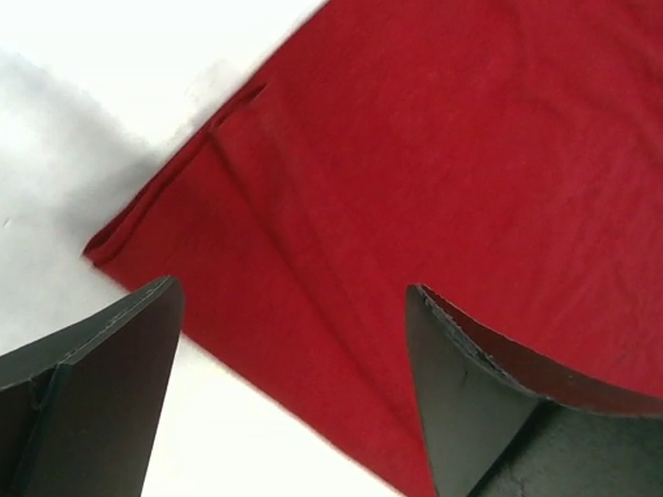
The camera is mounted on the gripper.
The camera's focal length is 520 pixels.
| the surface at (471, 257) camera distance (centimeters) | 31.0 |
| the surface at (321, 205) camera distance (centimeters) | 24.3 |
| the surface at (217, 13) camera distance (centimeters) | 19.4 |
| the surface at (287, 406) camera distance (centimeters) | 27.0 |
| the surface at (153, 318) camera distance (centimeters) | 12.4 |
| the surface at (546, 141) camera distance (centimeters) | 31.9 |
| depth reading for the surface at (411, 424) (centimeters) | 32.1 |
